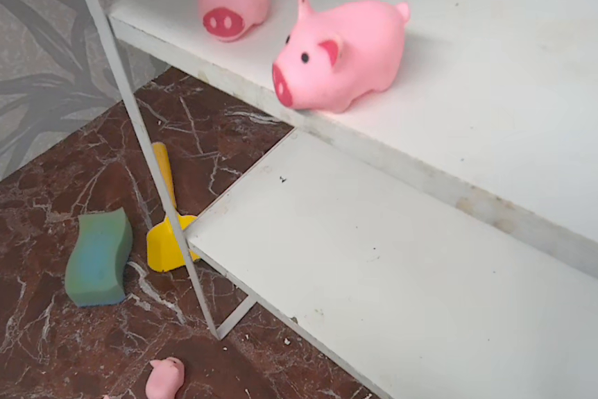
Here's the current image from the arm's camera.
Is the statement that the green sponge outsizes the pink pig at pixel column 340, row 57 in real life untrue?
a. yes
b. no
b.

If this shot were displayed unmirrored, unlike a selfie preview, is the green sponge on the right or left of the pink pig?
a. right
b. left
b.

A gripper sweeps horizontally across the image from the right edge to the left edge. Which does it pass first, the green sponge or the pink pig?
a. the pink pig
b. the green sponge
a.

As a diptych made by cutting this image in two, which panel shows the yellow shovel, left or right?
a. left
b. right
a.

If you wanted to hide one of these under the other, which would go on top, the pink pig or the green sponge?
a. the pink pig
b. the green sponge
b.

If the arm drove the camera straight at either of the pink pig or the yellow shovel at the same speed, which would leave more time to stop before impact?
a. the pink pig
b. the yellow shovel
b.

